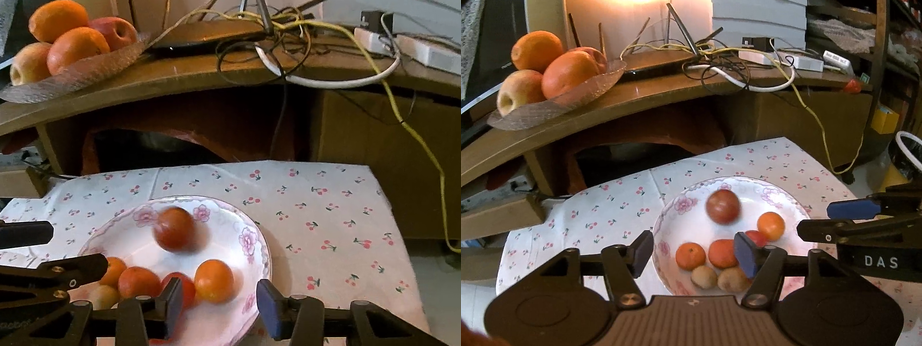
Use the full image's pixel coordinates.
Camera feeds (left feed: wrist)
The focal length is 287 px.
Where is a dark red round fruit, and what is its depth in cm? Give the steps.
Position in the image: (175, 228)
Endpoints: (173, 206), (174, 251)
Size in the image = sqrt((174 - 173)^2 + (251 - 206)^2) = 45 px
Physical size ≈ 4.1 cm
Depth = focal length * physical size / size in the image = 287 * 4.1 / 45 = 26.1 cm
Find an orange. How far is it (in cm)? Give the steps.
Position in the image: (214, 281)
Endpoints: (215, 304), (219, 259)
Size in the image = sqrt((219 - 215)^2 + (304 - 259)^2) = 45 px
Physical size ≈ 3.5 cm
Depth = focal length * physical size / size in the image = 287 * 3.5 / 45 = 22.3 cm
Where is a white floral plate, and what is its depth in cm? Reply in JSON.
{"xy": [257, 249], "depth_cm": 23.5}
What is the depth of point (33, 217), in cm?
36.3
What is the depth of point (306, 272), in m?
0.244
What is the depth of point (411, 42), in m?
0.341
